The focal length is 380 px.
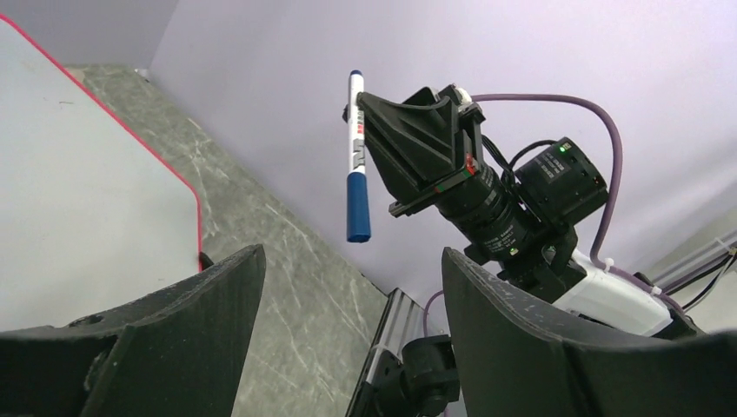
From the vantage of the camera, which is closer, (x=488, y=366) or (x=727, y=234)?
(x=488, y=366)

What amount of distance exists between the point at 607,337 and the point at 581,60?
680 millimetres

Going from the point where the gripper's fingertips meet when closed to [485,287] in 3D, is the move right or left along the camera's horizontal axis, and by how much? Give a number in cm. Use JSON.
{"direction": "right", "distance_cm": 3.8}

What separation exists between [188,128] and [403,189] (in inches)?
23.77

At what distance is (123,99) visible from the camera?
0.663m

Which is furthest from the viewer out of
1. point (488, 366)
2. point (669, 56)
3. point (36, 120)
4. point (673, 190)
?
point (673, 190)

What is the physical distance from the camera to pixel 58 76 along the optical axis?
37.6cm

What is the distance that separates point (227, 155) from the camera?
0.753 metres

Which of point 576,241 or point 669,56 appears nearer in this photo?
point 576,241

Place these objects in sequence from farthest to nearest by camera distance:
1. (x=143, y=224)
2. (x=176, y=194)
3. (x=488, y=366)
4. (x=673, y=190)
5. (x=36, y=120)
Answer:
(x=673, y=190) > (x=176, y=194) > (x=143, y=224) > (x=36, y=120) > (x=488, y=366)

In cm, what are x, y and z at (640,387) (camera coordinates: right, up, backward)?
(3.3, -2.1, -4.5)

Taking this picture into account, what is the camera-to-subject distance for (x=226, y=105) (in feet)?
2.549

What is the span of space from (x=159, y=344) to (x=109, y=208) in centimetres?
36.2

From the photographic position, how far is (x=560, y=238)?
1.111ft

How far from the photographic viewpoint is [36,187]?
297 mm

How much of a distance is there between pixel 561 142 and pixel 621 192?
17.99 inches

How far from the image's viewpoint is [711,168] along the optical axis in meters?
0.623

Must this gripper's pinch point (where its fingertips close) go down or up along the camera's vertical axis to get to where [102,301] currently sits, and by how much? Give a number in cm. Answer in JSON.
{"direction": "down", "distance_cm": 5.9}

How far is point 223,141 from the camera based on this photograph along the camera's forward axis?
0.804 metres

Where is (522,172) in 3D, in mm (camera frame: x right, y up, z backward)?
(133, 33, -321)

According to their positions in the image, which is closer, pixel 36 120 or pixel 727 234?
pixel 36 120

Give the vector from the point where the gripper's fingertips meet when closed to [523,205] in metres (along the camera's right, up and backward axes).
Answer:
(0.146, 0.022, -0.185)

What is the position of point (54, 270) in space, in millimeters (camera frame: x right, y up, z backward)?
(-239, -46, -283)

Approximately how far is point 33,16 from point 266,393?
0.625 metres

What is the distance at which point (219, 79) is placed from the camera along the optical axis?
761mm

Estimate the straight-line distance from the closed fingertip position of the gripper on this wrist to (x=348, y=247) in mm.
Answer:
675

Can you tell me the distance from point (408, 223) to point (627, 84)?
0.446 m
